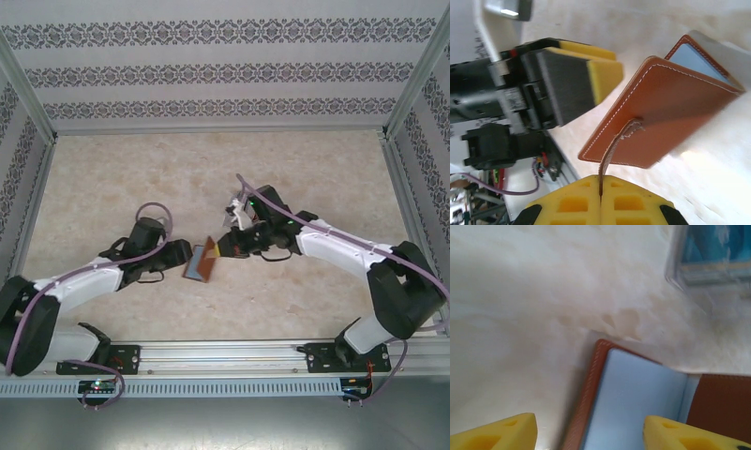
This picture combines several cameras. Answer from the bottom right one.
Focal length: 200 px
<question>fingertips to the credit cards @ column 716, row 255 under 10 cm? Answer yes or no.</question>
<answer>No.</answer>
